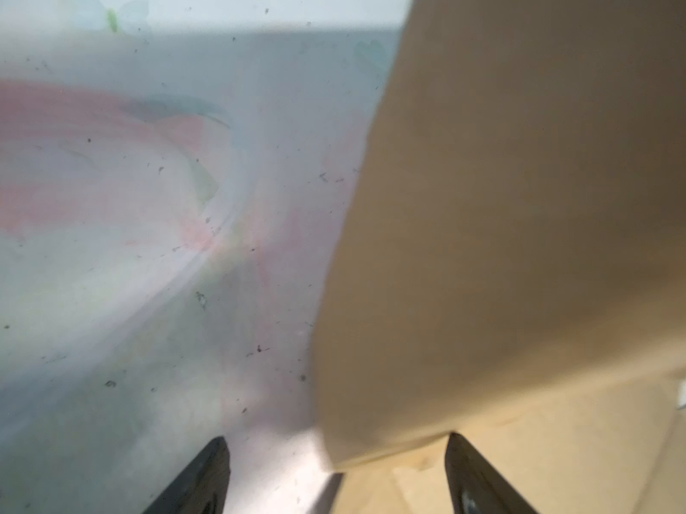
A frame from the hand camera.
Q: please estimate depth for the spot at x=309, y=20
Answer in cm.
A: 25.7 cm, roughly.
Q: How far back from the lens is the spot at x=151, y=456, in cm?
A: About 11.0 cm from the camera.
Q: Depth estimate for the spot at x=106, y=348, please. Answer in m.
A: I'd say 0.118 m.
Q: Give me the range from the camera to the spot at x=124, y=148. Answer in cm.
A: Estimated at 15.3 cm.
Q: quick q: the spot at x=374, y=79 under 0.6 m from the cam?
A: Yep
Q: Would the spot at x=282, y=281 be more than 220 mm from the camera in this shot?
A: Nope
